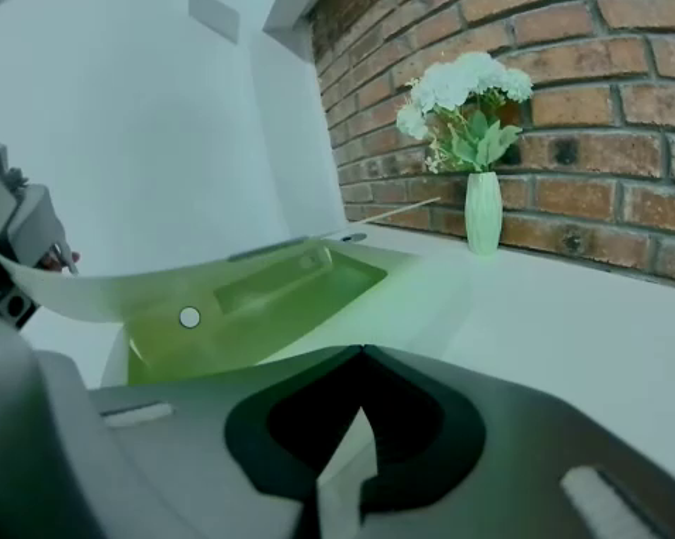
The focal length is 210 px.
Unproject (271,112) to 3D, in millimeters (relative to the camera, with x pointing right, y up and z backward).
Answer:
(-204, 450, -513)

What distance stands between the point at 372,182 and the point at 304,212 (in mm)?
241

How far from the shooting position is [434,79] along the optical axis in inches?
6.38

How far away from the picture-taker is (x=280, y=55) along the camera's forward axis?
0.45 meters

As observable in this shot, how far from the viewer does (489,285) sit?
0.22 metres

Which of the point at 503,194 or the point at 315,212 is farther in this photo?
the point at 315,212

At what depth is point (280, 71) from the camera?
18.60 inches

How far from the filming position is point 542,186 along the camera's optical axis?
0.636 feet

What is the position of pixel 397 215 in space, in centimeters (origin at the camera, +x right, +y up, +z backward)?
(14.2, 12.8, -47.6)

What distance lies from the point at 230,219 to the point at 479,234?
0.61m

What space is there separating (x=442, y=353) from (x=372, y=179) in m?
0.45

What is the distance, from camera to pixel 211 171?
20.54 inches

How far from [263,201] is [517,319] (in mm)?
641

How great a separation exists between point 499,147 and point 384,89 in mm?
287

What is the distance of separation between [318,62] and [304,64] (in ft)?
0.16

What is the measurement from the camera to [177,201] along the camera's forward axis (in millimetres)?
505

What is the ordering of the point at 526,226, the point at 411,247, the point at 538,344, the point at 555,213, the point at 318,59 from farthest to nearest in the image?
the point at 318,59, the point at 411,247, the point at 526,226, the point at 555,213, the point at 538,344

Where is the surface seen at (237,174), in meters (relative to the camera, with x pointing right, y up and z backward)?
(-0.291, 0.265, -0.549)

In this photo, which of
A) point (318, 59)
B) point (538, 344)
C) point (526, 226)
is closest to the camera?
point (538, 344)

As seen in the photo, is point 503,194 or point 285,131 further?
point 285,131

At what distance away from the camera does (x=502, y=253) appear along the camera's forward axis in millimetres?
272

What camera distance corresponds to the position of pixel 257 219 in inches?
23.96

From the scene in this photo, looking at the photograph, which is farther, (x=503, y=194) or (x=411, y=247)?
(x=411, y=247)
